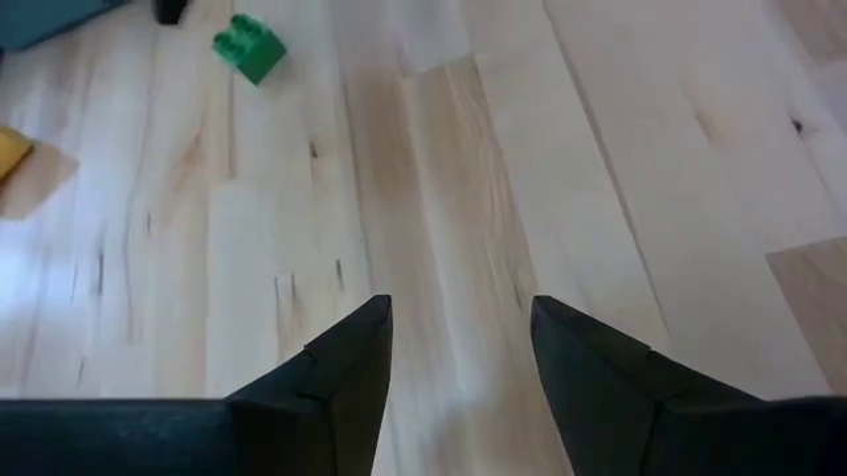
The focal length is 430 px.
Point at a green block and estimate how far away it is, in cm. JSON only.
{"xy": [248, 46], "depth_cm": 26.7}
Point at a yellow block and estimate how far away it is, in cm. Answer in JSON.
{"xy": [16, 146], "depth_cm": 31.3}
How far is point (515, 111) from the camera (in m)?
0.220
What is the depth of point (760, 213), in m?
0.173
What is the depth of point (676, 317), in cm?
17.0
